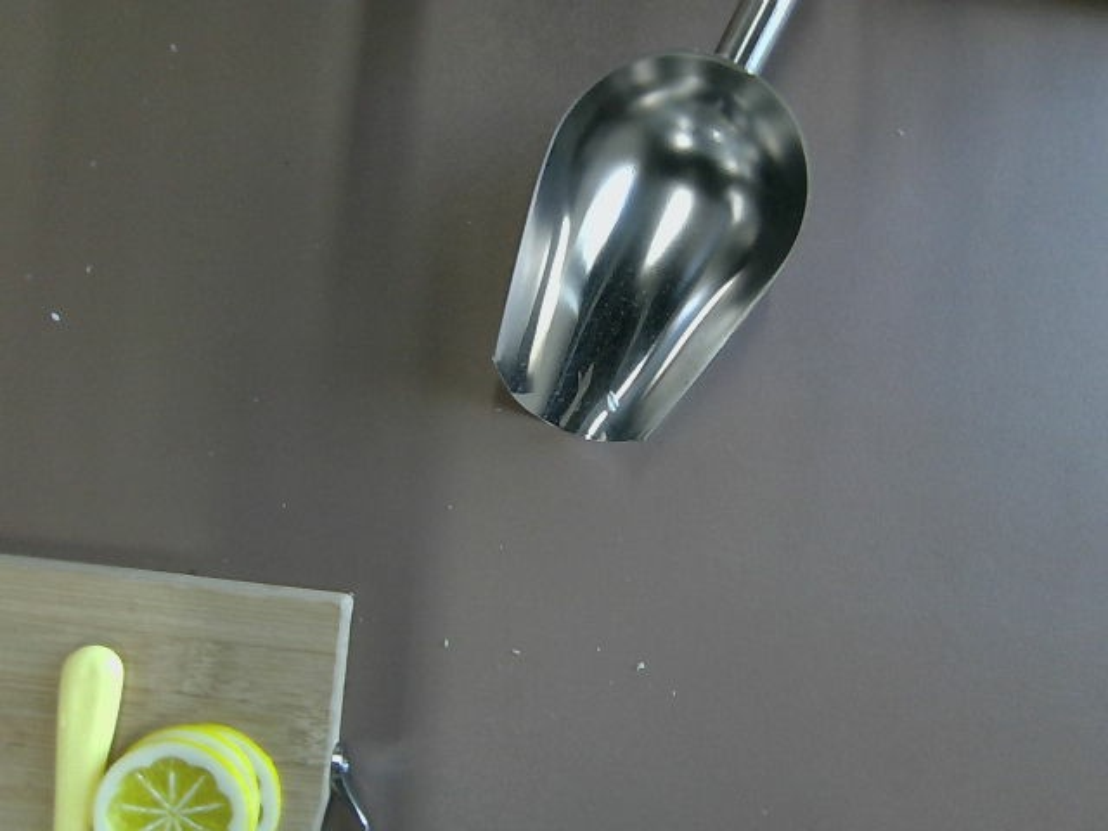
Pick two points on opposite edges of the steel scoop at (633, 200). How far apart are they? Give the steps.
Physical size ~ 9.5 cm
Opposite edges: (543, 170), (786, 251)
Size in the image = sqrt((786 - 543)**2 + (251 - 170)**2) = 256 px
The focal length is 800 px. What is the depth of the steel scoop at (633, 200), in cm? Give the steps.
Distance = focal length * physical size / size in the image = 800 * 9.5 / 256 = 29.7 cm
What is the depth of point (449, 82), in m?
0.328
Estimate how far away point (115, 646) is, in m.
0.309
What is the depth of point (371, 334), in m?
0.328
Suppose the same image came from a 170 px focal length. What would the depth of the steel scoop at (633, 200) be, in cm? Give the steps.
Distance = focal length * physical size / size in the image = 170 * 9.5 / 256 = 6.3 cm
